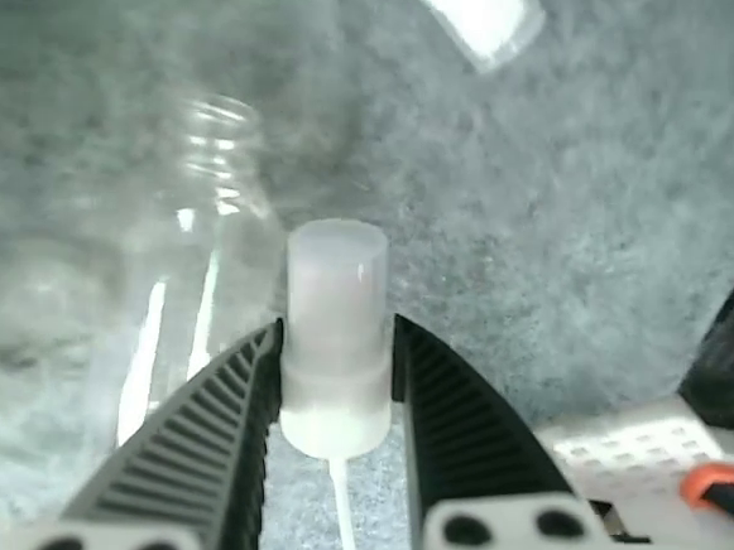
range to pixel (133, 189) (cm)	14
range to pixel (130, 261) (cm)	15
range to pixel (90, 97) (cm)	13
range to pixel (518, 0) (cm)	13
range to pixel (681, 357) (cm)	19
